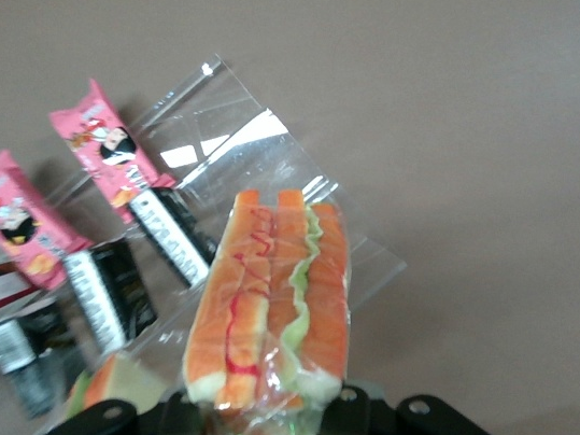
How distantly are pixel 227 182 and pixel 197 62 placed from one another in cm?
12.5

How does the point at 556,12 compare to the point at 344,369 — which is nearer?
the point at 344,369

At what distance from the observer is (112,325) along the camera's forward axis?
0.968ft

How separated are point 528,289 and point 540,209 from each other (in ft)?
0.280

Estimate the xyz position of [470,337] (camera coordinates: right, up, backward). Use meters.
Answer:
(0.192, -0.128, -0.431)

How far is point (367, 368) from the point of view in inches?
17.11

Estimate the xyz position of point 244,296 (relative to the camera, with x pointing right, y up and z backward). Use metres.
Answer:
(-0.014, -0.025, -0.132)

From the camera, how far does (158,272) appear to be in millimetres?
428

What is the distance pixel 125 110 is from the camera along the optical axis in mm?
429

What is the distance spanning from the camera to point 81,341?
1.133 ft

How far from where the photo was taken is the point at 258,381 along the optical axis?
111 mm

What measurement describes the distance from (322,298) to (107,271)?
0.217 m

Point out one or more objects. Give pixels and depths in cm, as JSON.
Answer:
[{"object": "sandwich", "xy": [270, 300], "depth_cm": 13.1}]

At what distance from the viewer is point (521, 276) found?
0.427 metres

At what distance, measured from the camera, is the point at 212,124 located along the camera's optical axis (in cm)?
42.7

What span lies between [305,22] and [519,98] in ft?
0.774

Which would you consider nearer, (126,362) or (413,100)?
(126,362)

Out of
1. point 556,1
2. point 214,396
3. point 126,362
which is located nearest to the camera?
point 214,396
